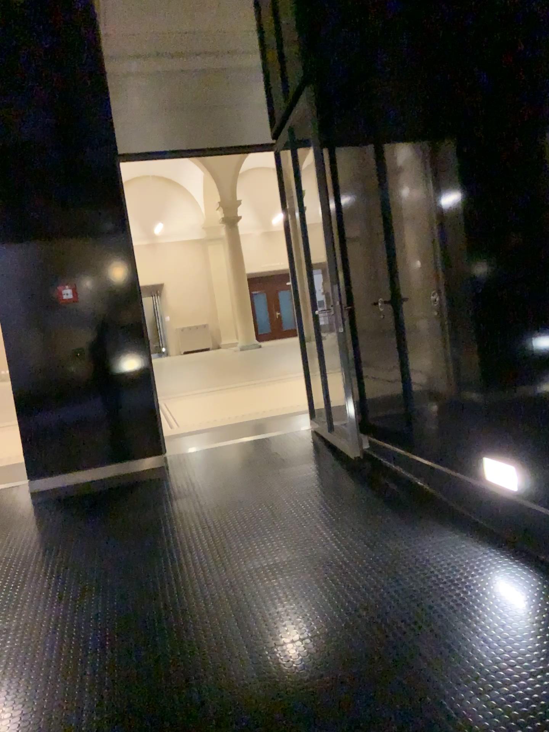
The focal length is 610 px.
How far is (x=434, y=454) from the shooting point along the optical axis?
11.9 ft

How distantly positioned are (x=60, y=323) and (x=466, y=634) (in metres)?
3.58

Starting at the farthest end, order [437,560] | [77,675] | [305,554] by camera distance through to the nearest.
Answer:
1. [305,554]
2. [437,560]
3. [77,675]

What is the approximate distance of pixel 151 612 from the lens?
2.67 metres

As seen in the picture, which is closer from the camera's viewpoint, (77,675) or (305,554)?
(77,675)

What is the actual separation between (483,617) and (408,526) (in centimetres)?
92

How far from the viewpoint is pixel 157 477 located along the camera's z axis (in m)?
4.41

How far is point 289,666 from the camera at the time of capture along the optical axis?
217 cm

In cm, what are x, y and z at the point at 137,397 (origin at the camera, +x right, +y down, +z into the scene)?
(-109, 32, 490)

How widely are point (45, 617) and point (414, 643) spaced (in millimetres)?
1642

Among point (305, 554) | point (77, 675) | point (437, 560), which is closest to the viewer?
point (77, 675)

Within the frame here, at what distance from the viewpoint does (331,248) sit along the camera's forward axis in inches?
161

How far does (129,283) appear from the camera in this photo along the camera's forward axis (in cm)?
478

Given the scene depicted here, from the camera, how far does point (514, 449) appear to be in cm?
287

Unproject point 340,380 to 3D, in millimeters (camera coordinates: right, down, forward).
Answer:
(506, 168, 4594)

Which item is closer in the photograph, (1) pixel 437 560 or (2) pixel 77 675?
(2) pixel 77 675

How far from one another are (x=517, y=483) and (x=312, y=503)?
1.27 m

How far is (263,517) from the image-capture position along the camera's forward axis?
356cm

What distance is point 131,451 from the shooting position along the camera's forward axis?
4816 mm

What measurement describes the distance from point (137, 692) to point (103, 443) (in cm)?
293

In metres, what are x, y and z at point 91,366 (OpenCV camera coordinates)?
(-1.43, 0.06, 4.80)

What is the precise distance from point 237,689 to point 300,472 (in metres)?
2.31
